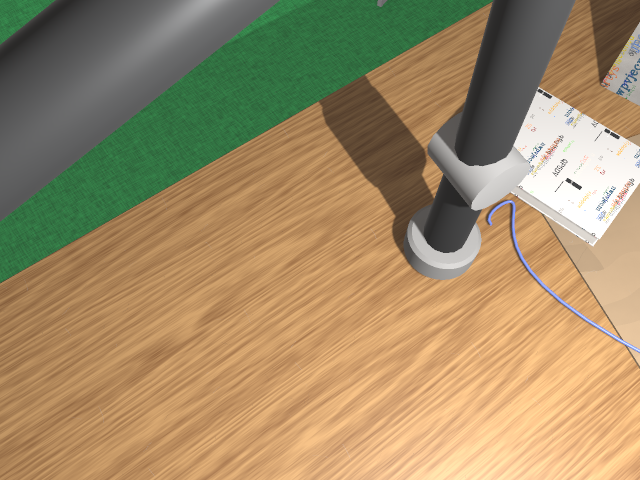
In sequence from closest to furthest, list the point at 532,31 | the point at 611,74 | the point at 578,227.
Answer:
the point at 532,31 < the point at 578,227 < the point at 611,74

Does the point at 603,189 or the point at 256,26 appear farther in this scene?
the point at 256,26

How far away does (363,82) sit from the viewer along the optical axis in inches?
30.71

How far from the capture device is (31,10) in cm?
194.7

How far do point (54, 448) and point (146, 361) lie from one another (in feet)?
0.360

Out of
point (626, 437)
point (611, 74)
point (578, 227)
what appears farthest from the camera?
point (611, 74)

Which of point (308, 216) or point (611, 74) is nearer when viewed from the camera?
point (308, 216)

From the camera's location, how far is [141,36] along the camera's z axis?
20.2 centimetres

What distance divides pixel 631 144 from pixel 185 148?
1249mm

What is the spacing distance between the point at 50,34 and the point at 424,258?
0.481m

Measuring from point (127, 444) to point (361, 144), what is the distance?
1.338 ft

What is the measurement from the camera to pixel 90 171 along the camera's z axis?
5.526ft

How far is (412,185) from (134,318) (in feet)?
1.095

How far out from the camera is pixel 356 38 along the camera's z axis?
6.330ft

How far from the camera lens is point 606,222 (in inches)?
26.51

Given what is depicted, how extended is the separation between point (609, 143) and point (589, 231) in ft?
0.407

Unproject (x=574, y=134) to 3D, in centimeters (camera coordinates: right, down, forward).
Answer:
(29.4, -12.2, 72.6)

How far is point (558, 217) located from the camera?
0.686 m

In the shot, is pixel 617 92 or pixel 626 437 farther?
pixel 617 92

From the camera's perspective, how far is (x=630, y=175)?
0.702 metres

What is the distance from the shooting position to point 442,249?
63.0cm

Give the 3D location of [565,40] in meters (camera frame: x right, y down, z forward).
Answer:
(0.321, -0.261, 0.822)

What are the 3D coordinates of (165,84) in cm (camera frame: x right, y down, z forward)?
(-5.4, -5.4, 21.9)
